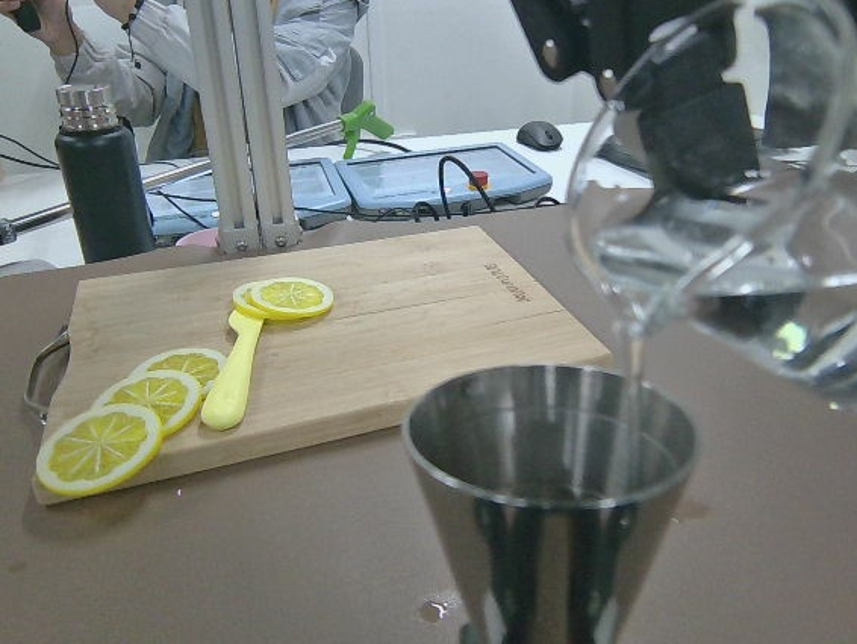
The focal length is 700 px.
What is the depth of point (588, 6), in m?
0.15
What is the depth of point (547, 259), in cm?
62.3
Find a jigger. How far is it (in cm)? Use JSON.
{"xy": [553, 470], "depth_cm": 13.7}
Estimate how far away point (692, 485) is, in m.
0.37
